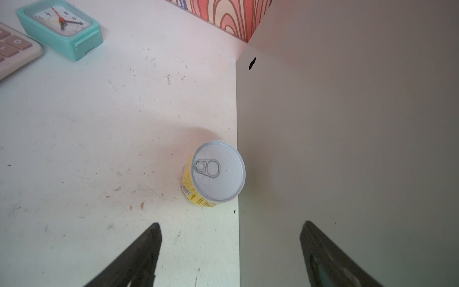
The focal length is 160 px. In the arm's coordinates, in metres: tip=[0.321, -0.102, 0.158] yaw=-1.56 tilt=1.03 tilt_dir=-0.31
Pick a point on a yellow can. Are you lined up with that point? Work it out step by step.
Yellow can: pixel (212, 180)
Spot straight below the gripper: (176, 233)
Error right in the picture ≈ 0.023 m
Error up in the picture ≈ 0.052 m
Picture right, in the arm's axes = (cos(yaw), sin(yaw)) = (cos(-1.56), sin(-1.56)) = (0.011, -1.000)
Picture up, in the arm's axes = (-sin(yaw), cos(yaw)) = (1.000, 0.011)
Move = error right × picture right + error up × picture up = 0.023 × (0.011, -1.000) + 0.052 × (1.000, 0.011) = (0.052, -0.022) m
Goal = tip + move = (0.321, -0.102) + (0.052, -0.022) = (0.373, -0.124) m
Length of the move = √(0.052² + (-0.022)²) = 0.056 m
Lined up (within 0.02 m)? 0.056 ≥ 0.02, so no
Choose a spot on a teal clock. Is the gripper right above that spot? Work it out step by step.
Teal clock: pixel (55, 23)
Spot straight below the gripper: (176, 233)
Error right in the picture ≈ -0.196 m
Error up in the picture ≈ 0.228 m
Picture right, in the arm's axes = (cos(yaw), sin(yaw)) = (cos(-1.56), sin(-1.56)) = (0.011, -1.000)
Picture up, in the arm's axes = (-sin(yaw), cos(yaw)) = (1.000, 0.011)
Move = error right × picture right + error up × picture up = -0.196 × (0.011, -1.000) + 0.228 × (1.000, 0.011) = (0.226, 0.199) m
Goal = tip + move = (0.321, -0.102) + (0.226, 0.199) = (0.547, 0.097) m
Length of the move = √(0.226² + 0.199²) = 0.301 m
Lined up (within 0.02 m)? 0.301 ≥ 0.02, so no
